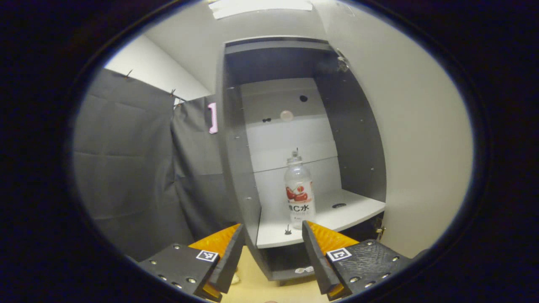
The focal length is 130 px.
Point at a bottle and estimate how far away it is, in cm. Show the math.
Pixel: (298, 179)
Edges: (286, 191), (312, 187)
Size in pixels = √((312 − 286)² + (191 − 187)²) = 26 px
Physical size ≈ 6.0 cm
Distance = focal length × physical size ÷ size in pixels = 130 × 6.0 ÷ 26 = 30.0 cm
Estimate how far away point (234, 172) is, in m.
0.256
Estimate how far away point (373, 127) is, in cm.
27.8
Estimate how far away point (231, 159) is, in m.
0.254
